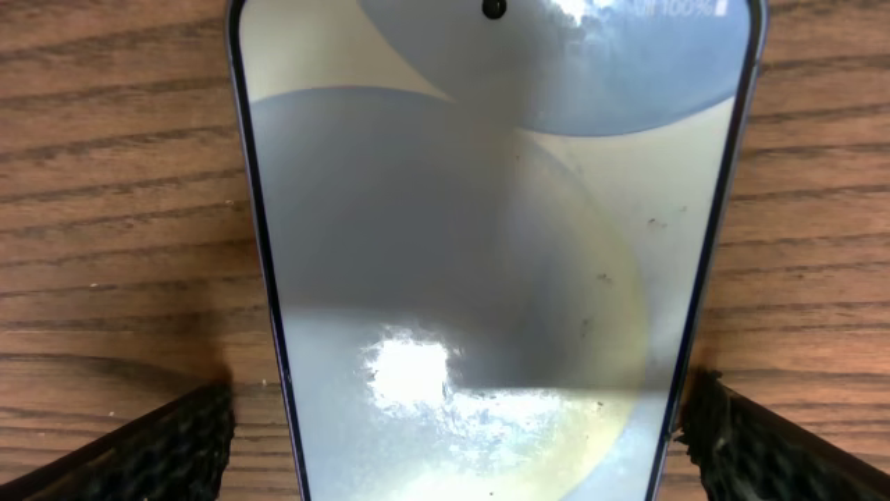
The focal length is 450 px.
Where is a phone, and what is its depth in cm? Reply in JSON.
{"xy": [492, 139], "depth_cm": 6.9}
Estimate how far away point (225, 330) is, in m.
0.089
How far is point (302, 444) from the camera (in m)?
0.094
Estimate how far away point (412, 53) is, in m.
0.065
